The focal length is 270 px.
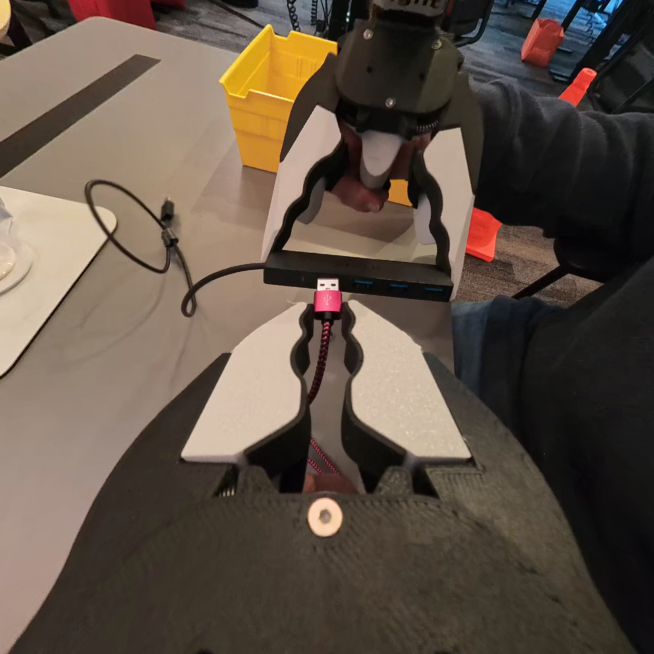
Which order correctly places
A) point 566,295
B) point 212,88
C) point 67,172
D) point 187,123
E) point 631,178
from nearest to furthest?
point 631,178 < point 67,172 < point 187,123 < point 212,88 < point 566,295

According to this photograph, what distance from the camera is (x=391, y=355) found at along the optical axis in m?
0.092

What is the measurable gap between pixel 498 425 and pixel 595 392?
0.224m

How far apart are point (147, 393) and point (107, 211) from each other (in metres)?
0.238

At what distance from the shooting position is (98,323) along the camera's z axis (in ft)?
0.874

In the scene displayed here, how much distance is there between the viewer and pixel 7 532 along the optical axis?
188 mm

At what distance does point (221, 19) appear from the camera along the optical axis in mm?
2386

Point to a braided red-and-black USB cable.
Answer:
[320,357]

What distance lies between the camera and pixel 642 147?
262 millimetres

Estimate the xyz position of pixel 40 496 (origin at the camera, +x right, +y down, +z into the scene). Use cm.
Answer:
(-20.8, 12.3, 19.9)

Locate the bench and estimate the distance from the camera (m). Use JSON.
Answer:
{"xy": [106, 354], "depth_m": 0.254}

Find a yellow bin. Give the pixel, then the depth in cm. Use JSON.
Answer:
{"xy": [268, 99], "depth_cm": 32.3}

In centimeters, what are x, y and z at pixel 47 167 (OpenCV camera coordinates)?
(-35.8, -20.4, 35.1)

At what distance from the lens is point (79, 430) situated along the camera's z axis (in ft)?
0.730

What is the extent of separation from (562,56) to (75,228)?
5.423 meters

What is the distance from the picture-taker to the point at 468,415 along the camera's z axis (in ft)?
0.236

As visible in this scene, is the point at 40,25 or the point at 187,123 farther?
the point at 40,25

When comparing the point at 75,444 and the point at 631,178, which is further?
the point at 631,178

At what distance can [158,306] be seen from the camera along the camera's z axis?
284mm

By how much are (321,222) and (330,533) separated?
0.377 m
